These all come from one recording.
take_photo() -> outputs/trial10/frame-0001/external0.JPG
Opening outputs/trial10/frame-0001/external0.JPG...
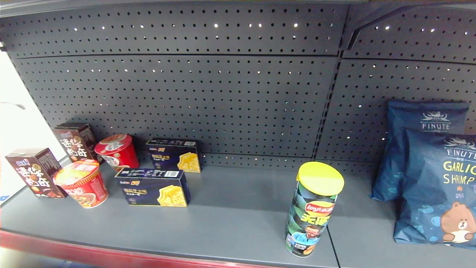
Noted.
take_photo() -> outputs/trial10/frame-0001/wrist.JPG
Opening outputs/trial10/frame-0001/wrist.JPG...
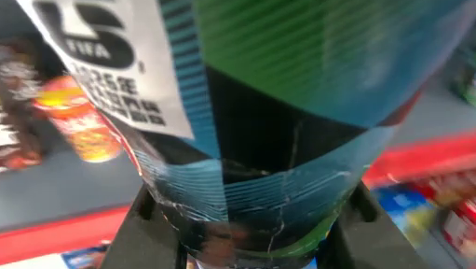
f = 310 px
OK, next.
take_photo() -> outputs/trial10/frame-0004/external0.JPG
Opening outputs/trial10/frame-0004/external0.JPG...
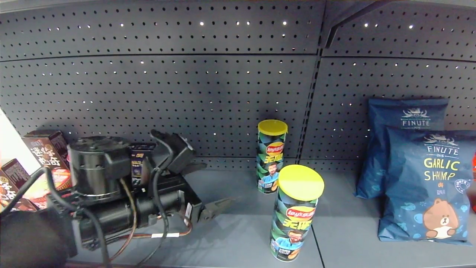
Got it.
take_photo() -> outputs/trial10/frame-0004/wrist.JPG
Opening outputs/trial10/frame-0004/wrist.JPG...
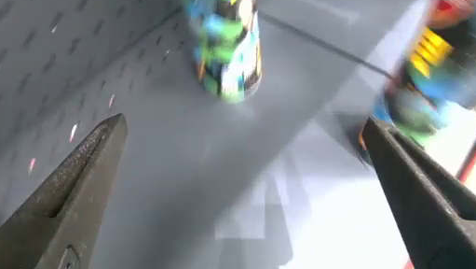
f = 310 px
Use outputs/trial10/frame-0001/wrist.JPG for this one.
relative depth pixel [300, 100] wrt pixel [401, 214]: -23.2 in
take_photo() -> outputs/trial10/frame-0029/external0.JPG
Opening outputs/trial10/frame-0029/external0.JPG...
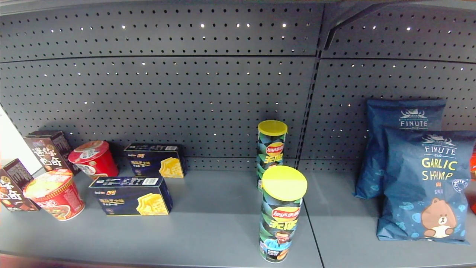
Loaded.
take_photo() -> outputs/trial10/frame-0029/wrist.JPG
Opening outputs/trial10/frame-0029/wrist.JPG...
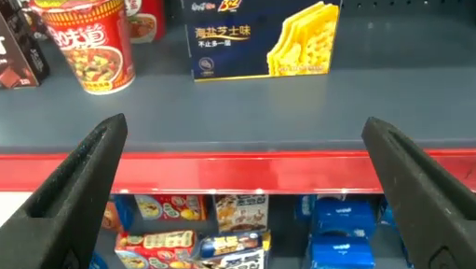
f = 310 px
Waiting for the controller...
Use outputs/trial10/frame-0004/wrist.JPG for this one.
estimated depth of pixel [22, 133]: 9.0 in
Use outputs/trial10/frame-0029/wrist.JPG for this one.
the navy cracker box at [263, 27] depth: 12.0 in
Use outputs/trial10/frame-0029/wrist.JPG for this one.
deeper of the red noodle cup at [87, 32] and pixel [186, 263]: pixel [186, 263]
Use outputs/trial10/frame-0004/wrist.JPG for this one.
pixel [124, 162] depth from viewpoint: 10.8 in
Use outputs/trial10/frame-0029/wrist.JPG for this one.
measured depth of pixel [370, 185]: 10.6 in
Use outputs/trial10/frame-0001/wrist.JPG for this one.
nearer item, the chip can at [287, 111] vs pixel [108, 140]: the chip can at [287, 111]
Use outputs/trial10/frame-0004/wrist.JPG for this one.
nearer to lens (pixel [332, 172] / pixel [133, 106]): pixel [332, 172]
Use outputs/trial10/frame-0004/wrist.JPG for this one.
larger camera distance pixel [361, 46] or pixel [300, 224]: pixel [361, 46]
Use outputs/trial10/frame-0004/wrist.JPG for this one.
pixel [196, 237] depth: 9.4 in
